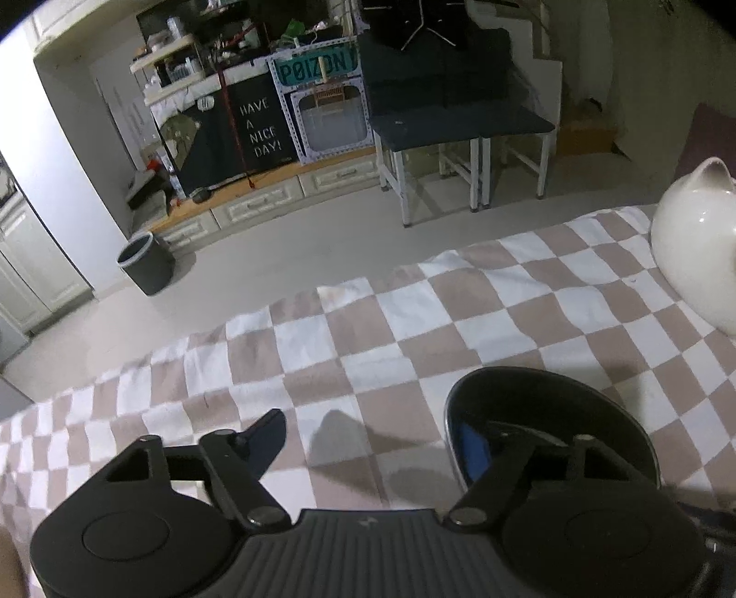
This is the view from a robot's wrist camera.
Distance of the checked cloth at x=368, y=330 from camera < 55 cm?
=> Yes.
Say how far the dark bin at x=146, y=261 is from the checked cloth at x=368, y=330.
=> That's roughly 168.4 cm.
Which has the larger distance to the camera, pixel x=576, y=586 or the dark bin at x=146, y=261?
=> The dark bin at x=146, y=261 is farther.
